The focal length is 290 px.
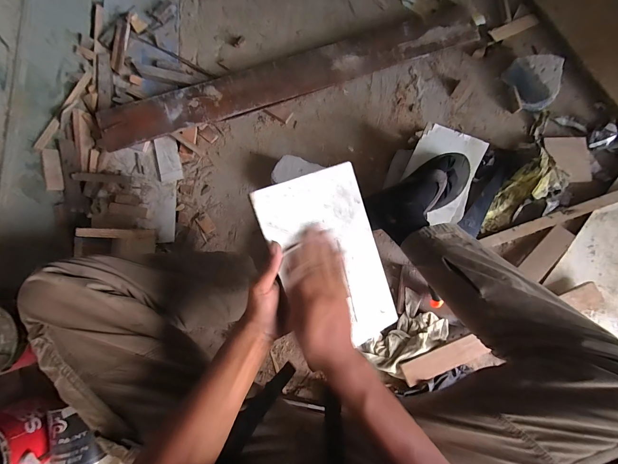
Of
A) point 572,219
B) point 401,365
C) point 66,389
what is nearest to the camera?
point 66,389

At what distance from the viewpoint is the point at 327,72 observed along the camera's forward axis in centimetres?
81.7

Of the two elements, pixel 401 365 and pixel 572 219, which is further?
pixel 572 219

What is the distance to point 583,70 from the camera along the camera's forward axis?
0.827m

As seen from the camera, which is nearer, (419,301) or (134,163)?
(419,301)

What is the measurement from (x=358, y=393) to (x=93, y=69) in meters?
1.041

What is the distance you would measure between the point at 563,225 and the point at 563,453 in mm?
600

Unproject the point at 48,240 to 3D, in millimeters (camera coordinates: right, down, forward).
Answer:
(-630, 21, 705)

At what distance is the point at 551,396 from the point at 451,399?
0.113 meters

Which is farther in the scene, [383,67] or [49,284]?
[383,67]

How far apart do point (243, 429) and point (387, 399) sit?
0.626 feet

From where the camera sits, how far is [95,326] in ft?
1.298

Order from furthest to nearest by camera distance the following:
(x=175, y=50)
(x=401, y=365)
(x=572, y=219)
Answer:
(x=175, y=50)
(x=572, y=219)
(x=401, y=365)

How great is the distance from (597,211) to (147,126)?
1181 millimetres

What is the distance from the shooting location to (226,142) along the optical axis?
2.663 ft

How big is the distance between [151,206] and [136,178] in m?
0.086

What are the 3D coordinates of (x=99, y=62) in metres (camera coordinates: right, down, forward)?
(-0.587, -0.476, 0.819)

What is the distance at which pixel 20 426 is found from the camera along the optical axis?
0.575 meters

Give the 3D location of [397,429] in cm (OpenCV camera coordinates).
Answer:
(9.6, 21.2, 31.4)

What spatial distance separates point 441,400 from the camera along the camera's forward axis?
40.0 centimetres

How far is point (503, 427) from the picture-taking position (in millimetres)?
355

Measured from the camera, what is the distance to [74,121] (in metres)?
0.759

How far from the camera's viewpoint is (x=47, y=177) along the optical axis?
710 millimetres
